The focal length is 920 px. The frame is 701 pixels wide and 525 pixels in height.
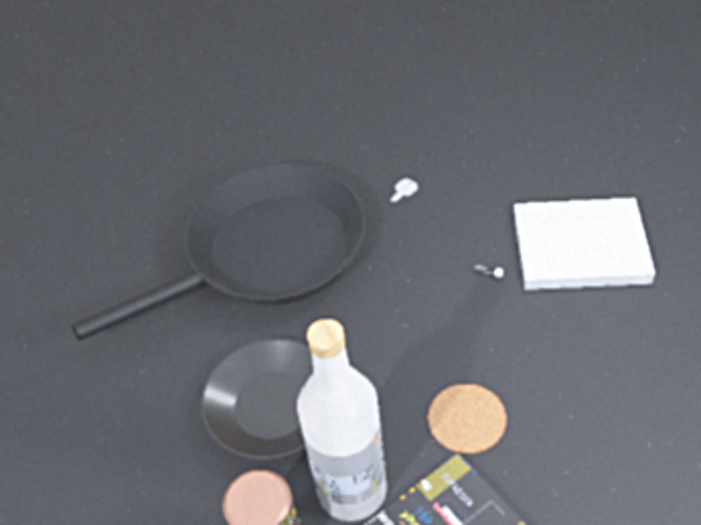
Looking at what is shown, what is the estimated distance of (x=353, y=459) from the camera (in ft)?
2.926

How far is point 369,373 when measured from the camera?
111.5 cm

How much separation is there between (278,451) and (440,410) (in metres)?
0.194

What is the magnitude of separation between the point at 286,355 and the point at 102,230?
35.9cm

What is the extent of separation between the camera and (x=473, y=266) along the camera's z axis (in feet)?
3.963

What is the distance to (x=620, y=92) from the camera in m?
1.401

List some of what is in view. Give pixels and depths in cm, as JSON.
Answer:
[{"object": "pan", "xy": [260, 240], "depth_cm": 126.1}, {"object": "coaster", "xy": [466, 418], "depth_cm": 106.2}, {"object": "bottle", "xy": [341, 428], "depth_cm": 85.0}, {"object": "can", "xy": [264, 523], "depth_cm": 87.5}]

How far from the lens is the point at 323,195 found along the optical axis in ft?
4.226

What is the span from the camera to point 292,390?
1105 mm

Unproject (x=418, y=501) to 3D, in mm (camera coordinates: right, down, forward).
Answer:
(73, 258, 987)

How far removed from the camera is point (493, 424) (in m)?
1.054

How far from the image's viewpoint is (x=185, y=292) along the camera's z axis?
1.171 metres

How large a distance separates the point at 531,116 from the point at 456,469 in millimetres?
606

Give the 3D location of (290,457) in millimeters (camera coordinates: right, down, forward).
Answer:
(-68, 223, 1053)
